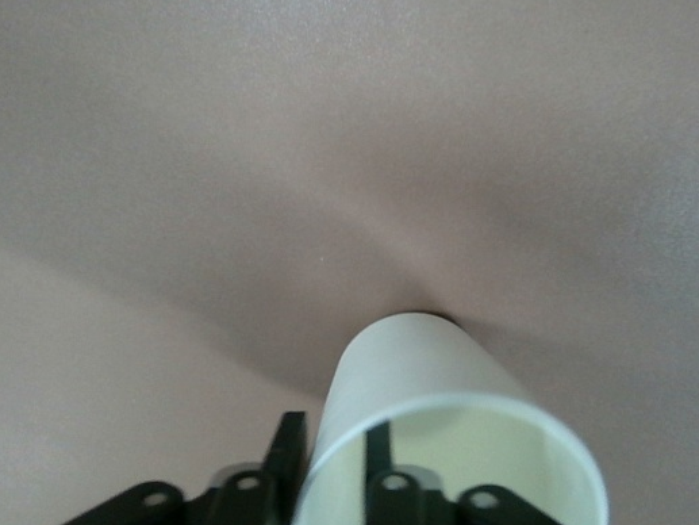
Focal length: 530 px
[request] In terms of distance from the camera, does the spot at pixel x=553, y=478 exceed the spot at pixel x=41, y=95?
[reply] No.
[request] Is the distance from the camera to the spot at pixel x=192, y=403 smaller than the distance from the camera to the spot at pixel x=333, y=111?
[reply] No.
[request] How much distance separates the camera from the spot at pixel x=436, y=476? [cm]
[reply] 12.5 cm.
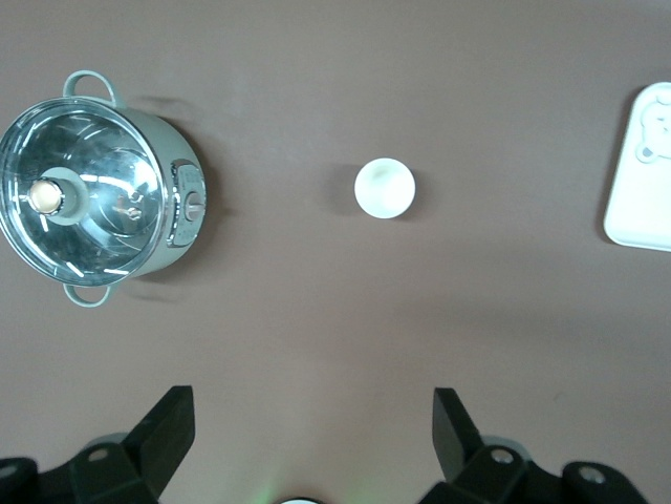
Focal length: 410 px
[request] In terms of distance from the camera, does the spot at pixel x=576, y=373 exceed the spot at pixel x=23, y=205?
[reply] Yes.
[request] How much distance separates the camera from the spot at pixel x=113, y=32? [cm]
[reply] 61.3 cm.
